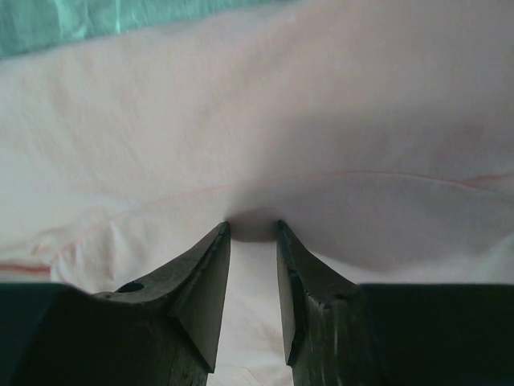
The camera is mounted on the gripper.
### How far ahead of the fingertips, along the approach axis, is the cloth at (352,121)?
20 millimetres.

### can u tell if the cloth at (352,121) is left or right of gripper
A: left B: right
B

